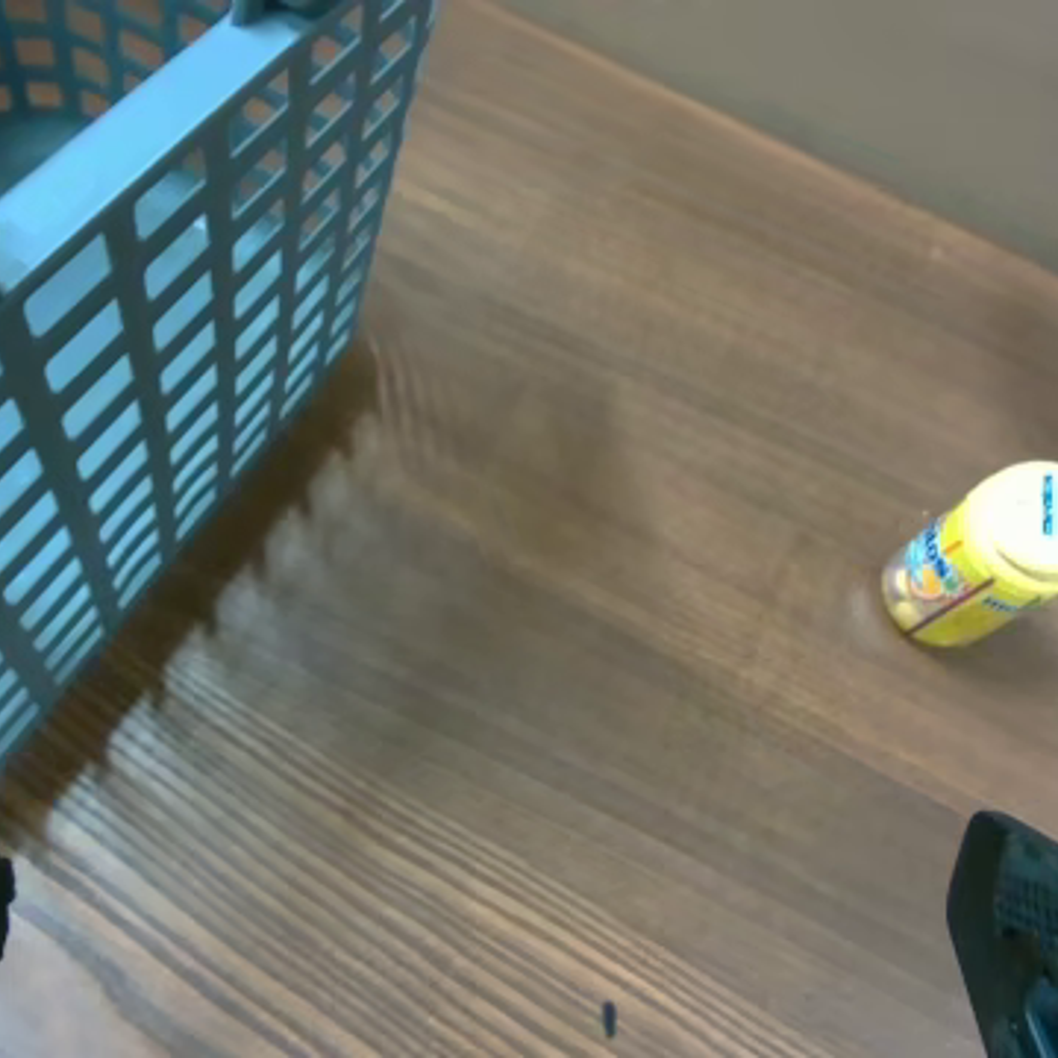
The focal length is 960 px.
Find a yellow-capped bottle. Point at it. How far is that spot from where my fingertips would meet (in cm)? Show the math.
Where the fingertips would meet: pixel (467, 868), depth ~ 9.5 cm
Yellow-capped bottle: pixel (1035, 527), depth ~ 39.6 cm
Ahead = object depth - fingertip depth = 39.6 - 9.5 = 30.1 cm
Right of the fingertips ~ 23.4 cm
Down from the fingertips ~ -3.5 cm
Distance = sqrt(ahead**2 + right**2 + down**2) = sqrt(30.1**2 + 23.4**2 + (-3.5)**2) = 38.3 cm
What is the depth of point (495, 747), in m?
0.42
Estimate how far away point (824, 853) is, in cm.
42.0
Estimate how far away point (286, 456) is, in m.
0.47
